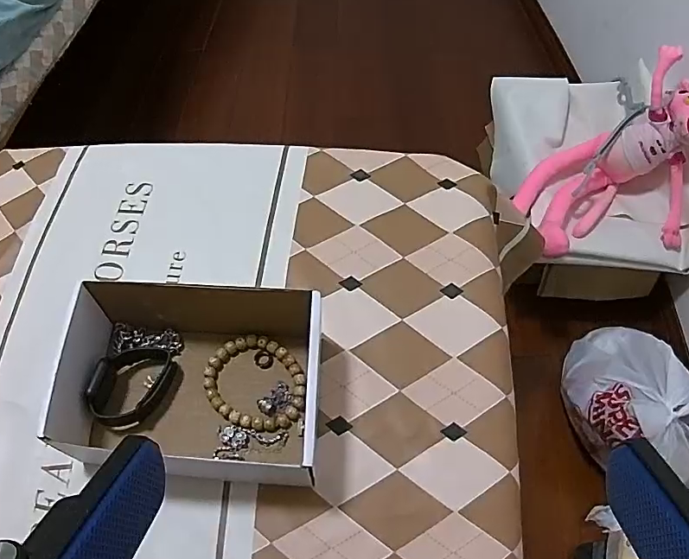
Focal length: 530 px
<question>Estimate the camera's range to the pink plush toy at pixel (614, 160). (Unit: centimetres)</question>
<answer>approx. 81.0cm</answer>
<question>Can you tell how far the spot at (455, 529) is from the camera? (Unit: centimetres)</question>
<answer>approx. 33.6cm</answer>
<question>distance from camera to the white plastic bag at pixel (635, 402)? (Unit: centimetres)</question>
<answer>approx. 64.6cm</answer>
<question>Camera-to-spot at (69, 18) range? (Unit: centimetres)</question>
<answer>approx. 74.4cm</answer>
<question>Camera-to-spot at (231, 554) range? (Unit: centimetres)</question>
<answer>approx. 32.5cm</answer>
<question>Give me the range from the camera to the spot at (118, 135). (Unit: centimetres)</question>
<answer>approx. 118.3cm</answer>
